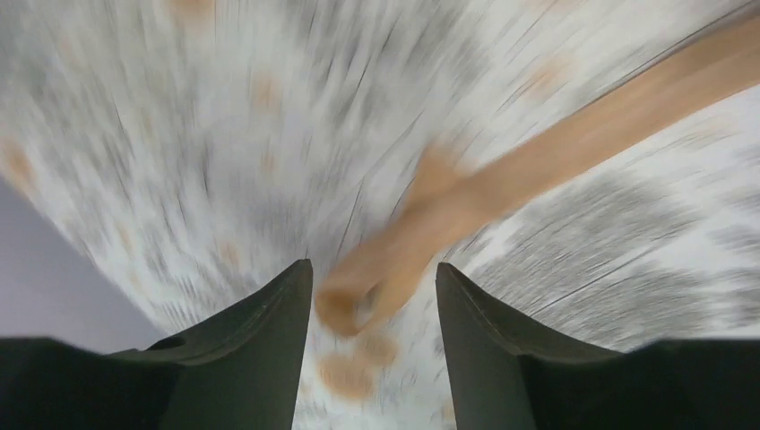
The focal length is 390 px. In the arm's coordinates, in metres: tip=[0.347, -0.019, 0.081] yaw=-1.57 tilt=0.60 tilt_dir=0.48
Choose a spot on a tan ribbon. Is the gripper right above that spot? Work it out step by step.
Tan ribbon: pixel (711, 71)
Spot straight below the gripper: (415, 211)
Gap right in the image ≈ 0.117 m
Gap up in the image ≈ 0.073 m
Image right, in the arm's axes = (cos(yaw), sin(yaw)) = (cos(-1.57), sin(-1.57)) = (0.001, -1.000)
Image up, in the arm's axes = (-sin(yaw), cos(yaw)) = (1.000, 0.001)
Move = gap right × image right + gap up × image up = 0.117 × (0.001, -1.000) + 0.073 × (1.000, 0.001) = (0.073, -0.117) m
Goal = tip + move = (0.347, -0.019) + (0.073, -0.117) = (0.420, -0.136) m
Distance to move = √(0.073² + (-0.117)²) = 0.138 m
Lined up (within 0.02 m)? 0.138 ≥ 0.02, so no
